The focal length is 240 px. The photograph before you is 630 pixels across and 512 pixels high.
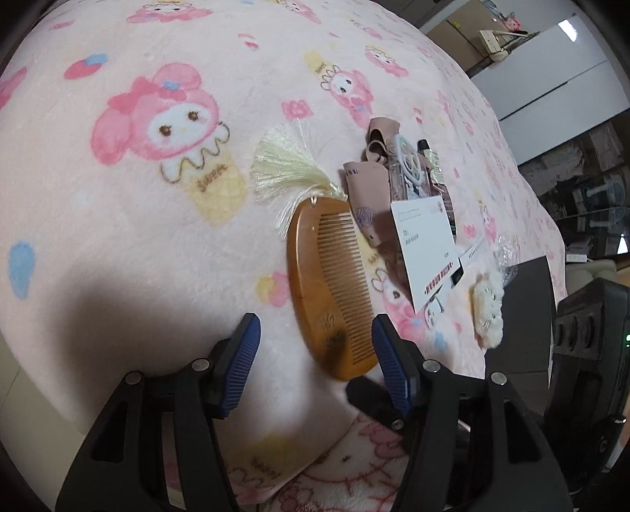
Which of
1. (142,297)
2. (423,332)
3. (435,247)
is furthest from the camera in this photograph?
(435,247)

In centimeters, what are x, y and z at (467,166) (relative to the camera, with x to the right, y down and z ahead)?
(27.7, -16.3, 34.7)

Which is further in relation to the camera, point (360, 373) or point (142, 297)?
point (360, 373)

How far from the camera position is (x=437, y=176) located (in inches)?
10.58

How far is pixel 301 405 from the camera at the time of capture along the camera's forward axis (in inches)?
4.62

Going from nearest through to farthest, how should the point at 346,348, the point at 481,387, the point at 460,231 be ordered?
the point at 481,387 < the point at 346,348 < the point at 460,231

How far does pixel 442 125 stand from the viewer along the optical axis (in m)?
0.305

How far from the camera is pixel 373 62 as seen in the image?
25.5cm

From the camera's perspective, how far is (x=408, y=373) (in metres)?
0.073

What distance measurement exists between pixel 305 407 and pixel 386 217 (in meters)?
0.150

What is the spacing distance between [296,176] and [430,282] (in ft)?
0.472

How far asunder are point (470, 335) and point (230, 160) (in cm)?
29.7

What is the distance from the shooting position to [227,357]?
0.260 feet

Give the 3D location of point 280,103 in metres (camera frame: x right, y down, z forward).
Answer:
(-0.024, -0.114, 0.151)

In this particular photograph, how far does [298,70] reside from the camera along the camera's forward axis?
171 mm

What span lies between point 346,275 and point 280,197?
63 millimetres

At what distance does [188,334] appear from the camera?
0.094m

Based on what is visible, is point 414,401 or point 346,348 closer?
point 414,401

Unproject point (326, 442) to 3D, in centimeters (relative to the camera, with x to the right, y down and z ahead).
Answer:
(0.8, 11.5, 11.9)

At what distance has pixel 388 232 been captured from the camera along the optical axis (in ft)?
0.613

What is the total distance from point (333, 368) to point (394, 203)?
124mm

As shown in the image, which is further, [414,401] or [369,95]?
[369,95]
